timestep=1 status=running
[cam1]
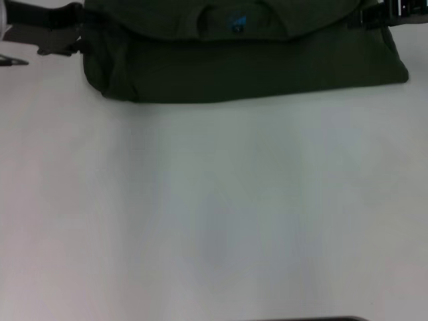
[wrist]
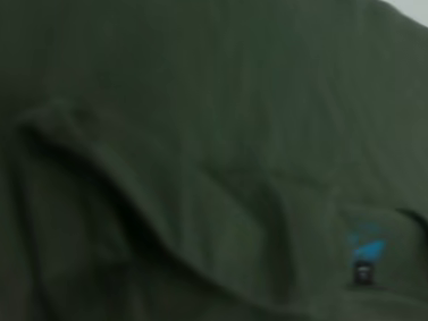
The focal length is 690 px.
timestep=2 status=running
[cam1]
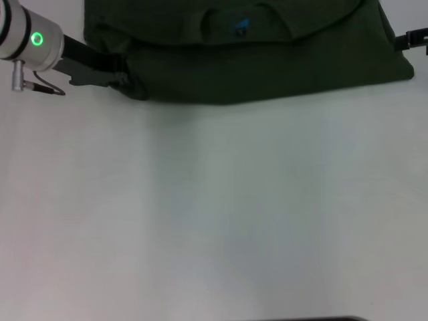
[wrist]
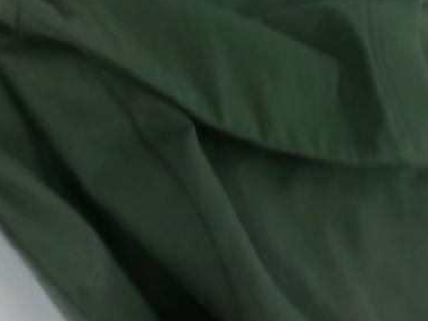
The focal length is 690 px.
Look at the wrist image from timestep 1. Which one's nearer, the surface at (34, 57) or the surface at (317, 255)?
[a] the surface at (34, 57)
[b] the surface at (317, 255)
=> a
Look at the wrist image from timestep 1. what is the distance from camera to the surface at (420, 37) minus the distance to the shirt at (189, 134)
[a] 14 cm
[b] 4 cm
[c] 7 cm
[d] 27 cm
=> d
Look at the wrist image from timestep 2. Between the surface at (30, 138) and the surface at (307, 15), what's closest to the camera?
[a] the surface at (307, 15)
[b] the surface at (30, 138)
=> b
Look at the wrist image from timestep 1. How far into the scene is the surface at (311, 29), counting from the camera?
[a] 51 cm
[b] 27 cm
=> a
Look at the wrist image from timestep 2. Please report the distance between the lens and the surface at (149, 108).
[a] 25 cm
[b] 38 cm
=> a
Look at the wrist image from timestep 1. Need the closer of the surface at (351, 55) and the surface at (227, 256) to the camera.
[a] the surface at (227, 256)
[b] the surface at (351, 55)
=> a
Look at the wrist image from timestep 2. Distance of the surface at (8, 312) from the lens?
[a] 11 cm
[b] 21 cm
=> b
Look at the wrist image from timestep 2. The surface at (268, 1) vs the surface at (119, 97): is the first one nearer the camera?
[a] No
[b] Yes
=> a
